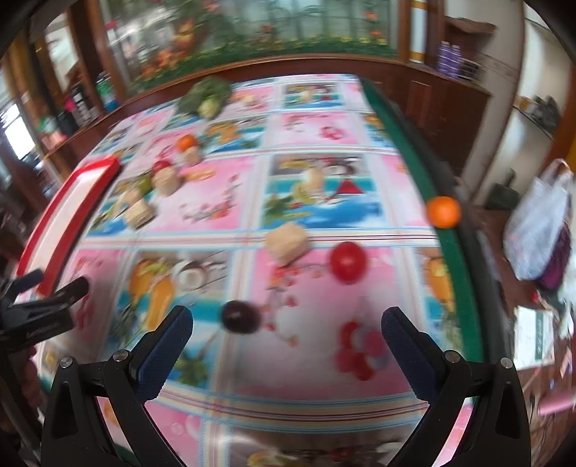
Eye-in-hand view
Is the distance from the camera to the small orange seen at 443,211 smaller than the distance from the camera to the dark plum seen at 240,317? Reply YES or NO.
NO
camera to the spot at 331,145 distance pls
11.6 inches from the camera.
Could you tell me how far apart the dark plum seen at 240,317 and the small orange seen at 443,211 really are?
7.8 inches or so.
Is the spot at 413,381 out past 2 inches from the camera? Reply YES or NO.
YES
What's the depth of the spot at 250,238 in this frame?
Close to 8.3 inches.
